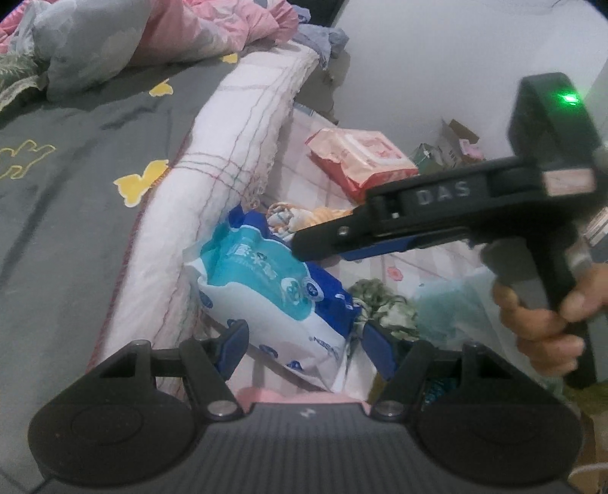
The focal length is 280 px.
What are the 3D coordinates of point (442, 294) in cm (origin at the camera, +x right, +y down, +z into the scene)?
(14.4, 3.5, 27.5)

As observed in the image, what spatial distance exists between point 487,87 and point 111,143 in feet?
6.891

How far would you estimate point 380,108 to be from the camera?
5.367 feet

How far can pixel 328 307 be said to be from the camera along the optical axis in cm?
20.3

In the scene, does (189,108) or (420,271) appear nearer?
(189,108)

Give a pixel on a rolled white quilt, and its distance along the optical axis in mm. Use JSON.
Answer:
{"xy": [236, 151], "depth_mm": 234}

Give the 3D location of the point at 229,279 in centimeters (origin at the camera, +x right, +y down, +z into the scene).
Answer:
(-4.6, 1.1, 16.5)

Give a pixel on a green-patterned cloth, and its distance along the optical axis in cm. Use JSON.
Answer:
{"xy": [384, 304], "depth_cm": 24.5}

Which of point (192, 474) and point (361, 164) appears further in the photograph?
point (361, 164)

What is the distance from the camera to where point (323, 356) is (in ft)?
0.574

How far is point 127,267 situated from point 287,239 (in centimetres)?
13.8

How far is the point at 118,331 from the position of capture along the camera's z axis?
0.115m

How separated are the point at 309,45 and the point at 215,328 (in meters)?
1.317

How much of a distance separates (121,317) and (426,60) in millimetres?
1961

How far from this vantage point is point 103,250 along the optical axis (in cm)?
13.3

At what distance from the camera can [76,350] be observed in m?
0.095

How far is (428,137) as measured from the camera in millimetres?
1729

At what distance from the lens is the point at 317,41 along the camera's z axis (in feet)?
3.455

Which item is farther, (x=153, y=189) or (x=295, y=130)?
(x=295, y=130)
